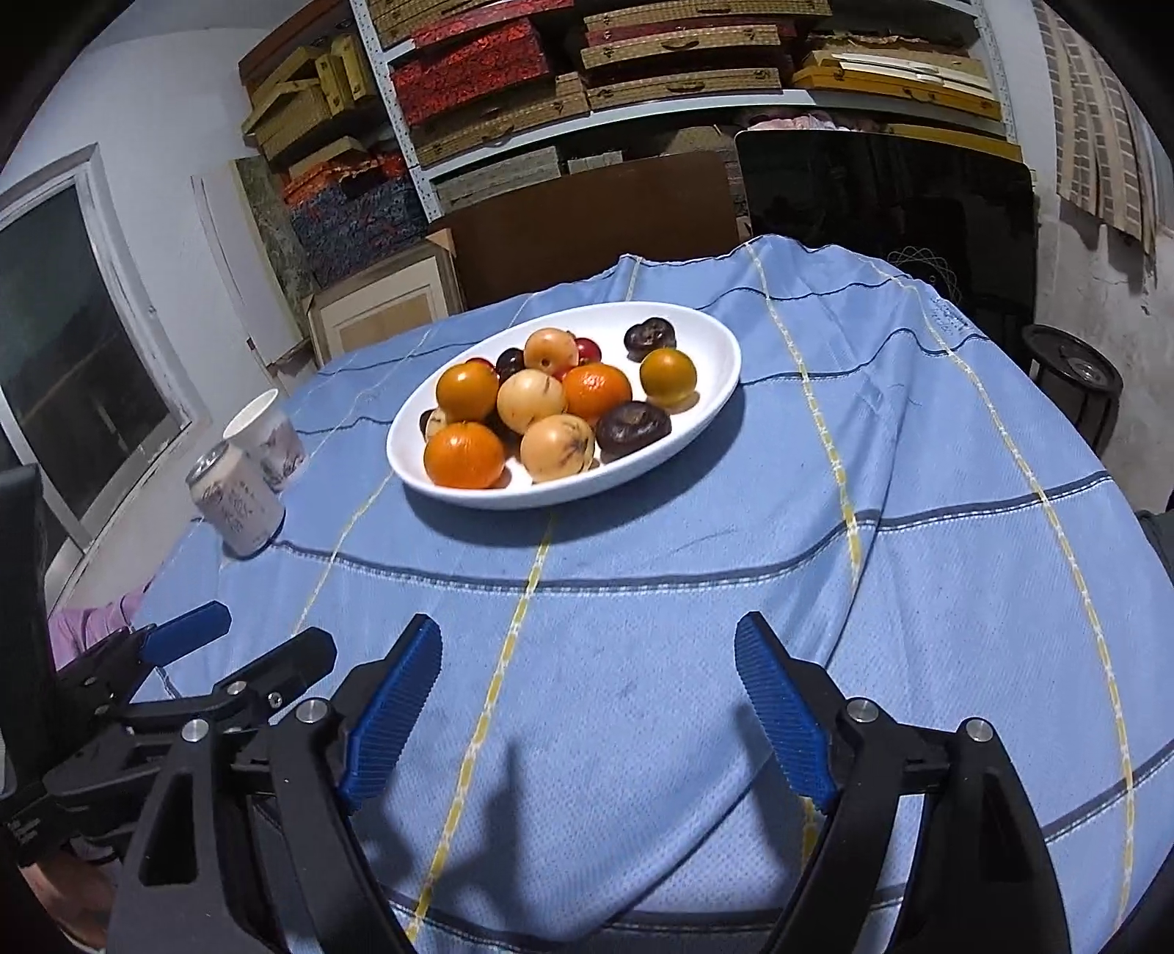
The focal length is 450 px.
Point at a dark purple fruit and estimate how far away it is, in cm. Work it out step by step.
Pixel: (633, 425)
Edge pixels: (597, 443), (663, 410)
Size in pixels = sqrt((663 - 597)^2 + (443 - 410)^2) = 74 px
Real size ≈ 4.1 cm
Depth = focal length * real size / size in pixels = 450 * 4.1 / 74 = 24.9 cm
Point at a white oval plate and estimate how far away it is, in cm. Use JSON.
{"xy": [703, 339], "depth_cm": 31.8}
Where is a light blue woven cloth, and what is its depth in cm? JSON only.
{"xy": [629, 800], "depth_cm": 13.5}
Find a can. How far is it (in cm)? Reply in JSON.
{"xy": [234, 498], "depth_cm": 28.5}
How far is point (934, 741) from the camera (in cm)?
6.1
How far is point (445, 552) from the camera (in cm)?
25.4
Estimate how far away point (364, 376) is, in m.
0.557
